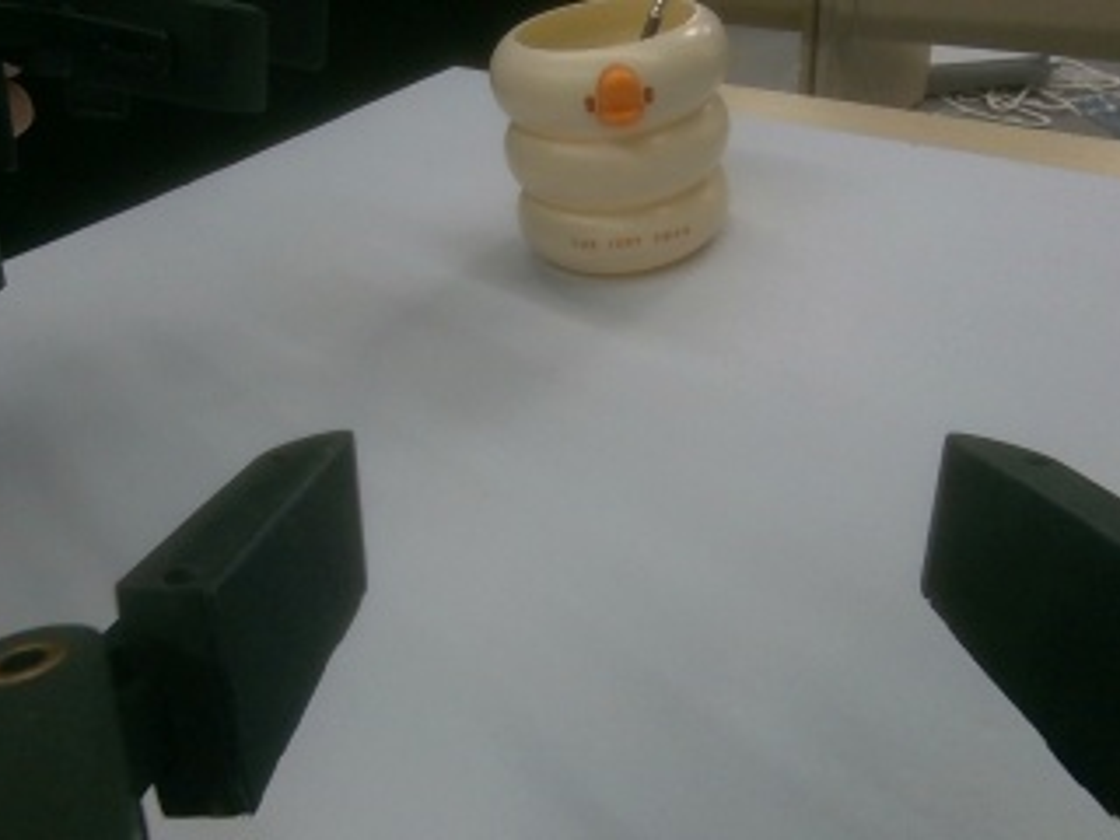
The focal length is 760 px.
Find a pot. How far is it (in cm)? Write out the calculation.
Position in the image: (621, 148)
Endpoints: (505, 138), (726, 138)
Apparent size = 726 - 505 = 221 px
True size ≈ 9.6 cm
Distance from the camera = focal length · true size / apparent size = 760 · 9.6 / 221 = 33.0 cm
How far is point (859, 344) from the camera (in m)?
0.295
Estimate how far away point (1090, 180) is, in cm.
36.5
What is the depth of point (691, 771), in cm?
18.2
